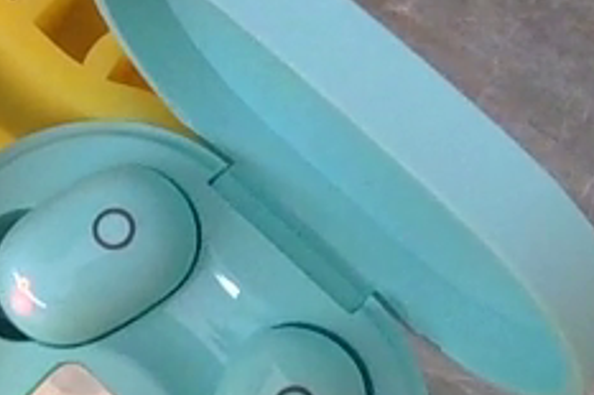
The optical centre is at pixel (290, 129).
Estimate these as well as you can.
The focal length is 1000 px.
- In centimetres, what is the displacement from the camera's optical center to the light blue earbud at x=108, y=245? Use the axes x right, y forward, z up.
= (-1.8, 9.9, -1.2)
